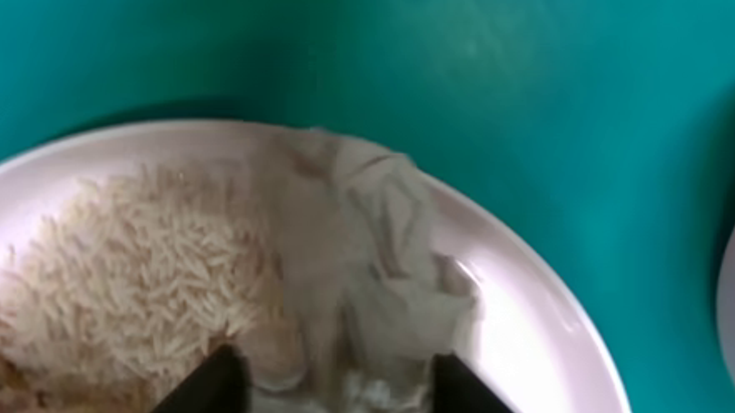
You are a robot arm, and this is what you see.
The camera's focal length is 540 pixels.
| the surface at column 659, row 35 camera distance | 120 millimetres |
| camera-nearest of the surface at column 22, row 130 and the surface at column 702, row 382 | The surface at column 22, row 130 |
| camera depth of the surface at column 589, row 22 | 119 millimetres |
| line length the surface at column 22, row 130 to the surface at column 589, row 22 | 129 millimetres |
| farthest of the surface at column 639, row 270 and the surface at column 360, row 207 | The surface at column 639, row 270 |
